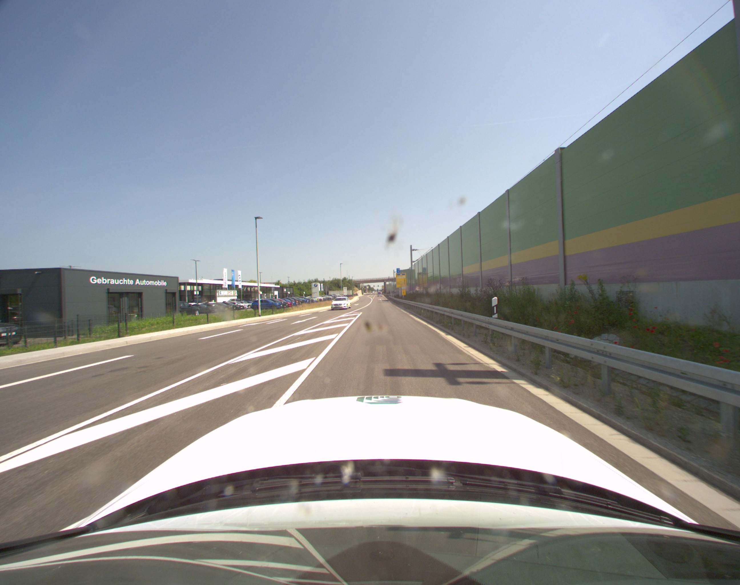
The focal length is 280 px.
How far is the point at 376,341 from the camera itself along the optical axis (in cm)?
880

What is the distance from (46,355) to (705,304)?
1718cm

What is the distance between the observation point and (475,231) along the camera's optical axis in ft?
57.9

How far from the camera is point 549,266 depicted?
10234 millimetres

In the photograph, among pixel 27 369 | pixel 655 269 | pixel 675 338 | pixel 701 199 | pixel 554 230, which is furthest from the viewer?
pixel 554 230

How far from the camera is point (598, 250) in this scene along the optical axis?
26.1 ft

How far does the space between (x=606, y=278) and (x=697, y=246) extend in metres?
2.31

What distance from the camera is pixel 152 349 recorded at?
926 cm

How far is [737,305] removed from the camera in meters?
4.91

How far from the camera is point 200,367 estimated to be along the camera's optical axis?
6.19 meters

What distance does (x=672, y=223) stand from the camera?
5.98 m

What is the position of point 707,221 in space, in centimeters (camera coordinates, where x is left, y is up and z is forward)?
(-639, 131, 532)

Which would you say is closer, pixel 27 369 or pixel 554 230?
pixel 27 369

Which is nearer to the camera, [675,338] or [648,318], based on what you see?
[675,338]

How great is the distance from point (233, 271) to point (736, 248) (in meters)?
62.9

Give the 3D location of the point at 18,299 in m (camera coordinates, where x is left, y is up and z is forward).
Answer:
(23.99, -0.57, 18.66)

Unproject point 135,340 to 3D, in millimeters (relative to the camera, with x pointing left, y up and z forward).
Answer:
(10044, -2040, 11596)

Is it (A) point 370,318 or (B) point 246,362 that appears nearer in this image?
(B) point 246,362

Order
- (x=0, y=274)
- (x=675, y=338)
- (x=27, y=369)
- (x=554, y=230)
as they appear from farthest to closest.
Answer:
1. (x=0, y=274)
2. (x=554, y=230)
3. (x=27, y=369)
4. (x=675, y=338)

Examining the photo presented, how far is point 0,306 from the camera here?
1672 centimetres

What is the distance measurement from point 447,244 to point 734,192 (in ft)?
65.2

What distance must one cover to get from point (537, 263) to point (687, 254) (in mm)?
5342

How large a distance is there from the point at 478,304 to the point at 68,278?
24.2 m
